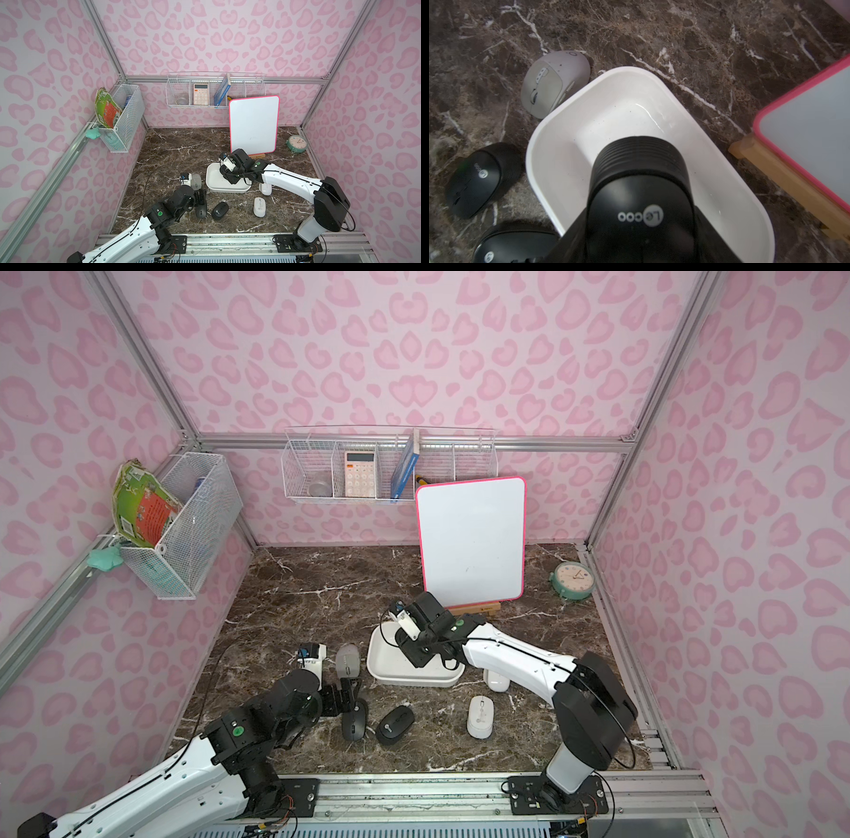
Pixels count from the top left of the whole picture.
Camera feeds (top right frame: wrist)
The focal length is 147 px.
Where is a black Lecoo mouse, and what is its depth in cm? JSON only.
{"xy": [641, 193], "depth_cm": 6.7}
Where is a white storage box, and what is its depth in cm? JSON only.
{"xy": [552, 159], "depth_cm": 17.5}
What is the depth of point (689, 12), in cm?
25.2
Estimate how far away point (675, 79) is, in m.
0.23
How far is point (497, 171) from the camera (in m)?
0.18
